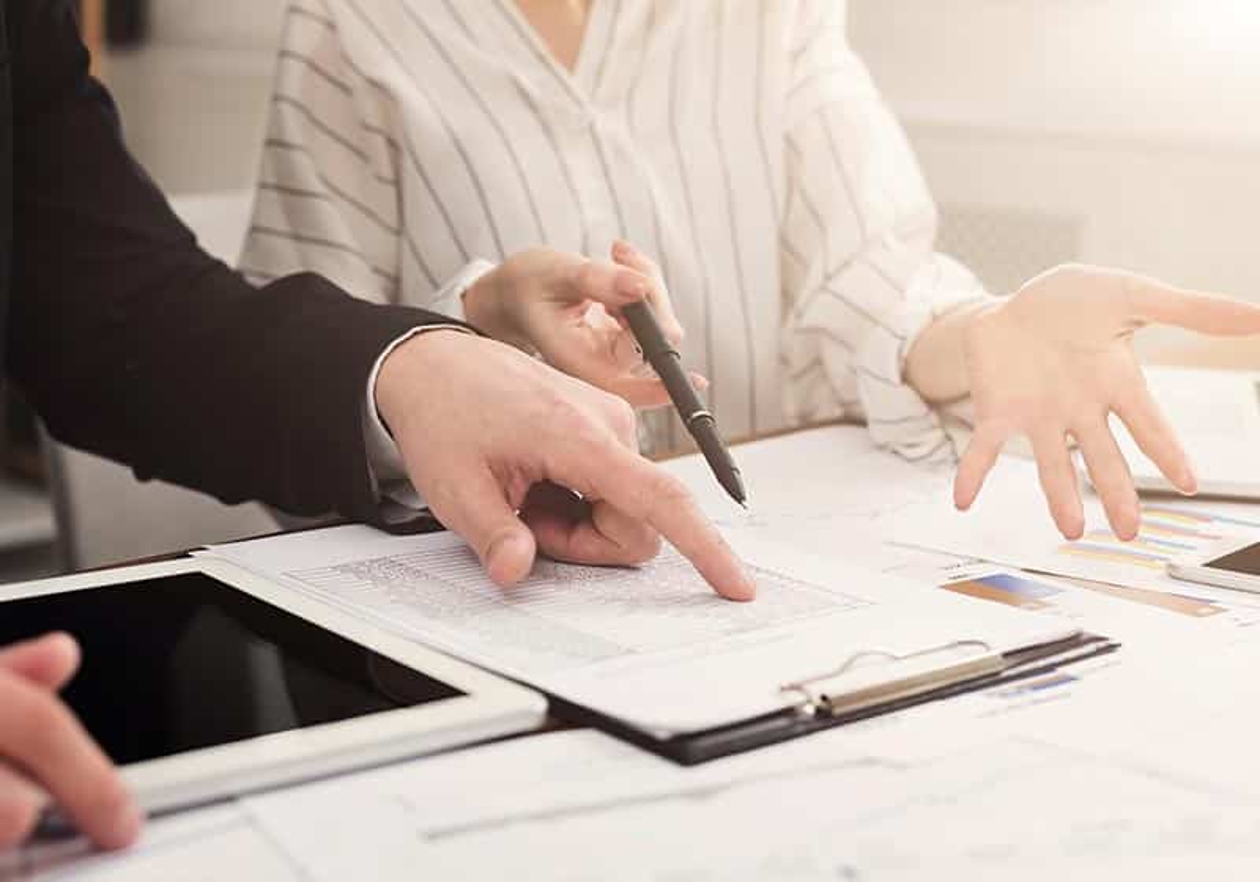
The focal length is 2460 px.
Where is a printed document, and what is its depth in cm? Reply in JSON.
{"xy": [637, 621], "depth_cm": 83.5}
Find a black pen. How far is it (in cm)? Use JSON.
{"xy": [684, 397], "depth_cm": 100.3}
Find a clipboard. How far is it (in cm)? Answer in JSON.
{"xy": [856, 698], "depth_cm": 76.8}
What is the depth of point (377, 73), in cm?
134.6
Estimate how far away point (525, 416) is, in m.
0.895
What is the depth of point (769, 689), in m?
0.767
